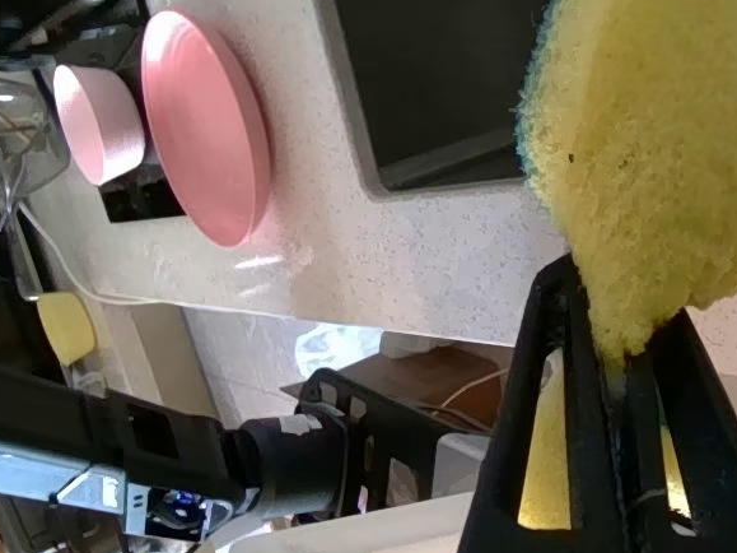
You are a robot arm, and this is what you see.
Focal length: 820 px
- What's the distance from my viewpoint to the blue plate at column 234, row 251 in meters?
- I don't see the blue plate anywhere in the frame.
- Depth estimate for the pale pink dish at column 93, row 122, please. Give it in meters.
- roughly 0.88 m
